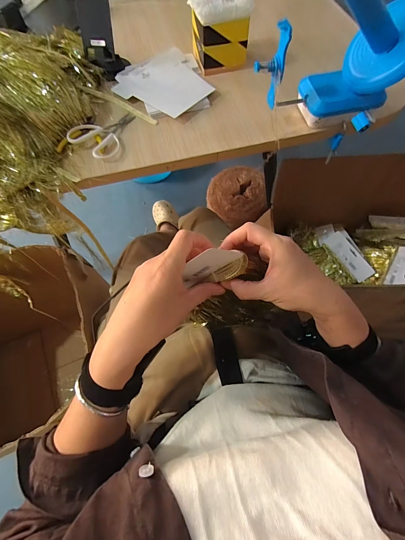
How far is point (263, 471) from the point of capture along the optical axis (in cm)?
20.6

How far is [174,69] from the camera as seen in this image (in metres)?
0.613

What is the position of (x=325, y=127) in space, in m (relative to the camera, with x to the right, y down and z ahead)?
(0.247, -0.287, 0.539)

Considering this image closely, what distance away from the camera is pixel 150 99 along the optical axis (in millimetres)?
582

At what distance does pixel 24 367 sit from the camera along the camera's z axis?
1053mm

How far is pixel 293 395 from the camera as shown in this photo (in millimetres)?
319

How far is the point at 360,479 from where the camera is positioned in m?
0.189

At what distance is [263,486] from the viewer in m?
0.199

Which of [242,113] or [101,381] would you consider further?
[242,113]

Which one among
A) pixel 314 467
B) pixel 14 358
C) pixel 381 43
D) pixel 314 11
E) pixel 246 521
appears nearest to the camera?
pixel 246 521

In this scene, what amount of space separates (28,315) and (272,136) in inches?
43.60

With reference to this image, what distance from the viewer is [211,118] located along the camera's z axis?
565 mm

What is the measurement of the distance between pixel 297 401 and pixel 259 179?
110.0cm

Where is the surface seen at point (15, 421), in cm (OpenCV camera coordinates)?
(-69.0, 56.0, 98.8)

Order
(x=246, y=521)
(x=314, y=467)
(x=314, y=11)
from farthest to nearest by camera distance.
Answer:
(x=314, y=11) > (x=314, y=467) > (x=246, y=521)

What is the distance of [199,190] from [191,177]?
0.267ft

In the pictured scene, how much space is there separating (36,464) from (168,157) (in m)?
0.492

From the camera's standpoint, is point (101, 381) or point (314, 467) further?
point (101, 381)

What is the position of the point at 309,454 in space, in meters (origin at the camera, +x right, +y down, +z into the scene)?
(0.085, 0.147, 0.214)

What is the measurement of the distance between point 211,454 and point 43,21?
117.4 centimetres

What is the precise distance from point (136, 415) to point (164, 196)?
4.089 ft

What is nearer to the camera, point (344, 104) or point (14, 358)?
point (344, 104)

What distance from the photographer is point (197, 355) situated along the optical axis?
1.233ft
